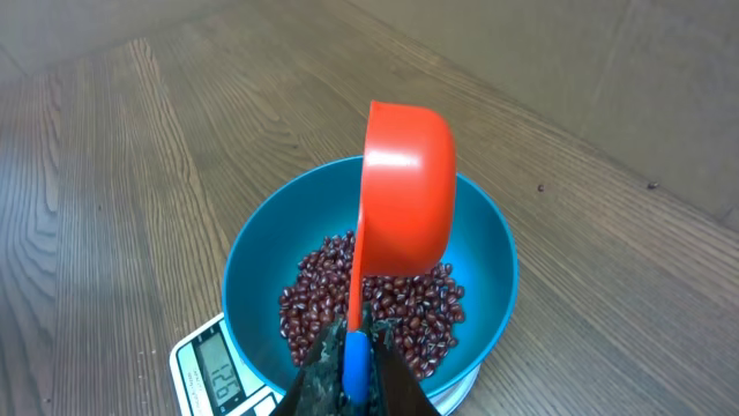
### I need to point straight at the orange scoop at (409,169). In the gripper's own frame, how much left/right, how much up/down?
Move the gripper 0.012 m right and 0.037 m up.

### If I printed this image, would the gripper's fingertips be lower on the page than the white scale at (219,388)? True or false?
False.

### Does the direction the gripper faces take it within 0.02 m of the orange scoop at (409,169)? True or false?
false

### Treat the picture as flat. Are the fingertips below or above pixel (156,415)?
The fingertips appear above pixel (156,415) in the picture.

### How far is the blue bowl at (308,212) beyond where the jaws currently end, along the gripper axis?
0.181 m or so.

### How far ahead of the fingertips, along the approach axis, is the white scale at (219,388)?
Around 0.112 m forward.

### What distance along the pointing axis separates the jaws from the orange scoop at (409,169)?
I'd say 0.027 m.

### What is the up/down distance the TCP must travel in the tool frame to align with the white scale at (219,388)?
Nudge it 0.153 m down.

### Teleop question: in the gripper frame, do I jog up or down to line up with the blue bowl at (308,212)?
In the end effector's frame, the vertical direction toward the blue bowl at (308,212) is down.

